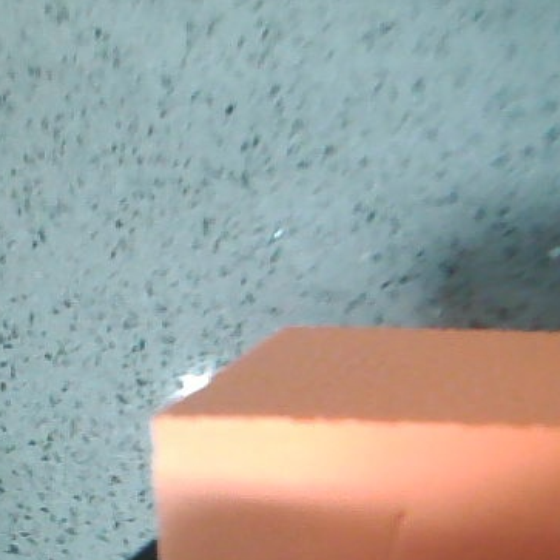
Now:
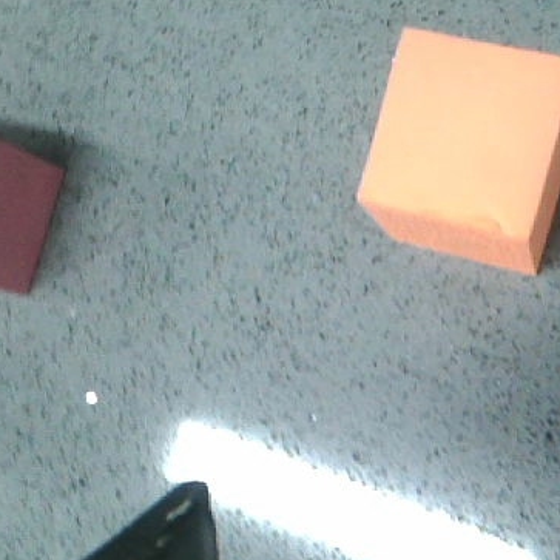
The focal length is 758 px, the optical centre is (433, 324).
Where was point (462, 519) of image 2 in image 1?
out of view
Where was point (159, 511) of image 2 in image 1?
on the gripper
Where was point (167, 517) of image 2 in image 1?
on the gripper
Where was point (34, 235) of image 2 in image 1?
out of view
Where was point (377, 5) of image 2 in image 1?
[219, 148]
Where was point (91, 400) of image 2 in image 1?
out of view
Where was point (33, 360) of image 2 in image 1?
out of view
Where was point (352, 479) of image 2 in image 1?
out of view
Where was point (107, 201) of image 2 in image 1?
out of view
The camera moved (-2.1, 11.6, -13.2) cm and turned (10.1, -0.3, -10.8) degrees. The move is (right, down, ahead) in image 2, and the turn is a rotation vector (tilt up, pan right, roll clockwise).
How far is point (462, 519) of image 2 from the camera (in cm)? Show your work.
Match in image 1: out of view, so can't triangulate
Estimated depth ≈ 29.2 cm
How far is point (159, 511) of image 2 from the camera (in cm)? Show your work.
Match in image 1: it moves with the camera, so can't triangulate
Estimated depth ≈ 10.2 cm
